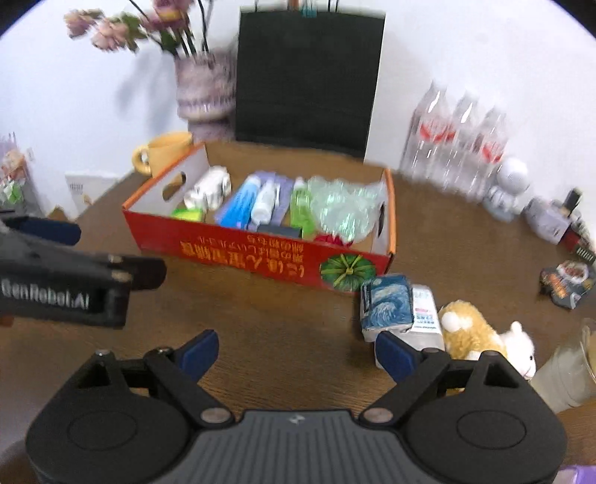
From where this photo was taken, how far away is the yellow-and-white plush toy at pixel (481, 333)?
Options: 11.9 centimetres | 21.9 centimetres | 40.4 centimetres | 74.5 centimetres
21.9 centimetres

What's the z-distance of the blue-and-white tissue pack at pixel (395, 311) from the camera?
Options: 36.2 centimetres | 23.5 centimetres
23.5 centimetres

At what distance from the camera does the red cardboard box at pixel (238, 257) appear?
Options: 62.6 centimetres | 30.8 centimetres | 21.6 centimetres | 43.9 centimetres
30.8 centimetres

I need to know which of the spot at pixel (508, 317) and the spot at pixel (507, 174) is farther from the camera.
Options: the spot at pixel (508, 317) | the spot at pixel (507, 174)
the spot at pixel (507, 174)

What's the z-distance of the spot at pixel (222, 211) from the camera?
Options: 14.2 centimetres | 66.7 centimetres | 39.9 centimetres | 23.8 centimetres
39.9 centimetres

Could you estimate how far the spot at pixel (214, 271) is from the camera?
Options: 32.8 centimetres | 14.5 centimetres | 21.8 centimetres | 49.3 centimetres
32.8 centimetres

